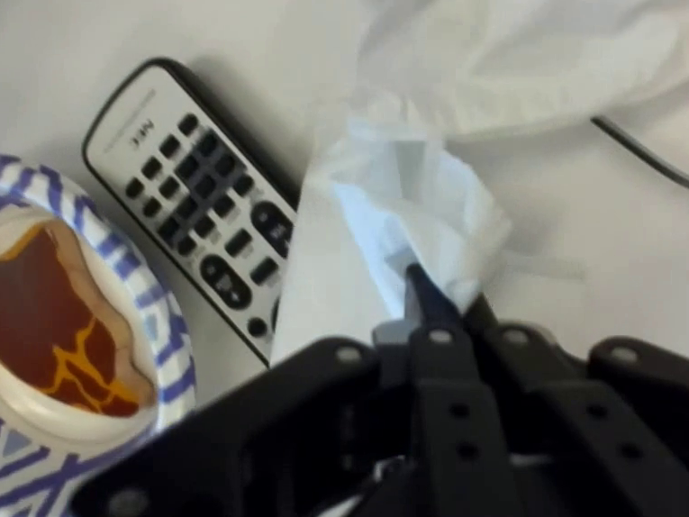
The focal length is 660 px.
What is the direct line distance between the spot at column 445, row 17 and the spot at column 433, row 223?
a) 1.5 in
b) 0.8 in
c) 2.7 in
c)
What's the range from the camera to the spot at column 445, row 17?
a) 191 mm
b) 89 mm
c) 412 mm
a)
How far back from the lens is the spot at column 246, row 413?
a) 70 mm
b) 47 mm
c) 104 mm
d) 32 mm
c)
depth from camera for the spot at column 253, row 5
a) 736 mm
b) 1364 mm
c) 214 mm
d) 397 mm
c)
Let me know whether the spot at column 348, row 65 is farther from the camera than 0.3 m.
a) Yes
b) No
b)
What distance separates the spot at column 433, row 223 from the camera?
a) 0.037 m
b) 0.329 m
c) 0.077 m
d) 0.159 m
d)
